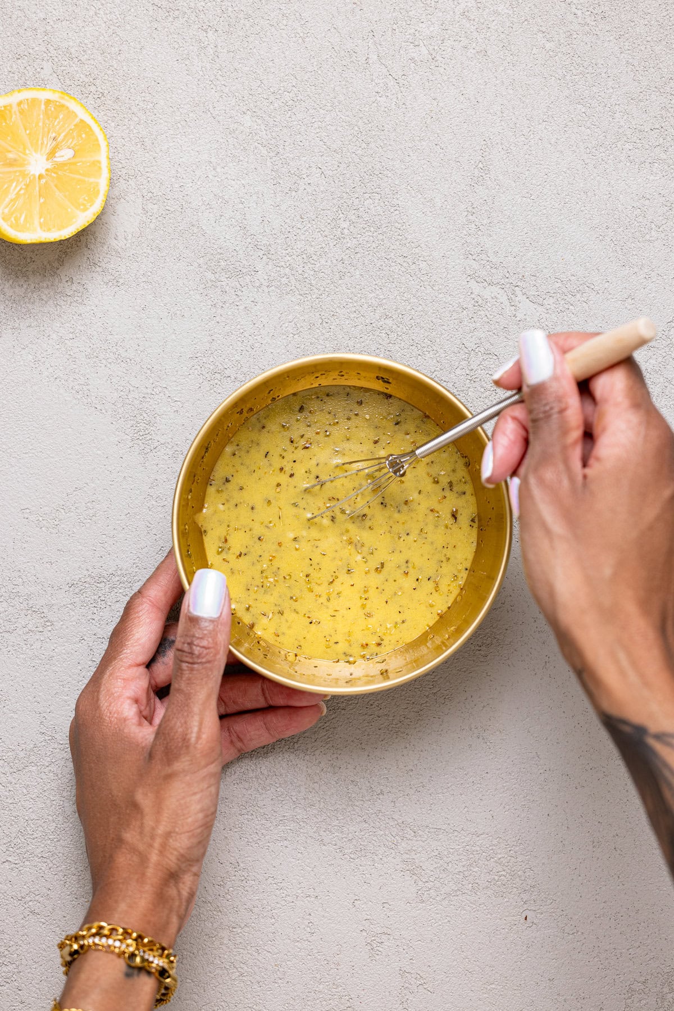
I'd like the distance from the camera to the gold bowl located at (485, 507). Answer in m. 0.546
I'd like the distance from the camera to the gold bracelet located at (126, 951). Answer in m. 0.479
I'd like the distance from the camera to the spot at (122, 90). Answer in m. 0.582
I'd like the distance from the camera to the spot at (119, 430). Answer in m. 0.576
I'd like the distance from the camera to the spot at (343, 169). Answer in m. 0.576
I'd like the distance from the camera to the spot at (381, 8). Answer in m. 0.579
